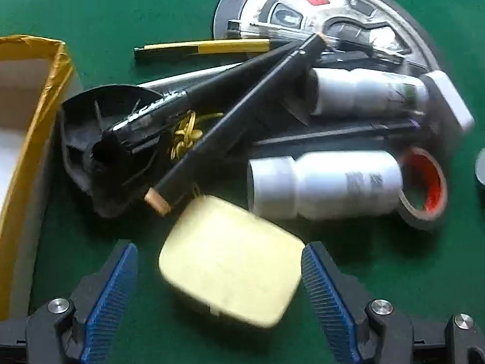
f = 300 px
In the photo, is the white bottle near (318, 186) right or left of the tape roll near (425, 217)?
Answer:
left
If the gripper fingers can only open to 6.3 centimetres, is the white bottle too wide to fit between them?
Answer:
No.
